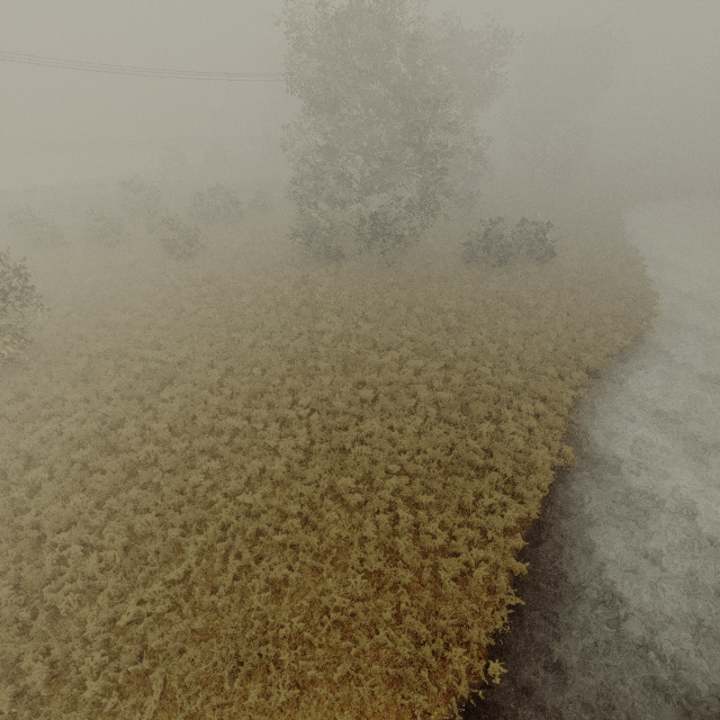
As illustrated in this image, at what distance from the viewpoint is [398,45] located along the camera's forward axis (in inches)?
757

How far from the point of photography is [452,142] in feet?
97.1

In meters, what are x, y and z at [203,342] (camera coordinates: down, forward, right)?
(-0.88, 18.11, -7.89)

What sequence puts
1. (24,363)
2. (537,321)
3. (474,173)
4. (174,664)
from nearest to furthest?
(174,664) → (24,363) → (537,321) → (474,173)

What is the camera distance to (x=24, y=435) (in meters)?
13.3

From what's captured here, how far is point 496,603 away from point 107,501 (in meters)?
12.2

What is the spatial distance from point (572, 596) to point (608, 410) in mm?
9207

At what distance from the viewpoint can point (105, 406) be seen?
14.8m

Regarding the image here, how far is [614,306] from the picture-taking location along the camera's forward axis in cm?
2355

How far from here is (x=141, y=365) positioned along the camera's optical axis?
16516 millimetres

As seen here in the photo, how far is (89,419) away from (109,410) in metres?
0.76

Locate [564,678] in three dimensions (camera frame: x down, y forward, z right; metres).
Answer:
(7.84, 8.85, 5.02)

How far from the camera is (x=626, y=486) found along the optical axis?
1330cm

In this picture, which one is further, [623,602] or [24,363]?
[24,363]

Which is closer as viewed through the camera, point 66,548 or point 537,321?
point 66,548

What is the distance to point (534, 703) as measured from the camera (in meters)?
8.45

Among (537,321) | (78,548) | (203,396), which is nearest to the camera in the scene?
(78,548)

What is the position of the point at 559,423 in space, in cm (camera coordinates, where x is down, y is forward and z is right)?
(264, 1497, 830)

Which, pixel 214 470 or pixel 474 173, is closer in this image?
pixel 214 470
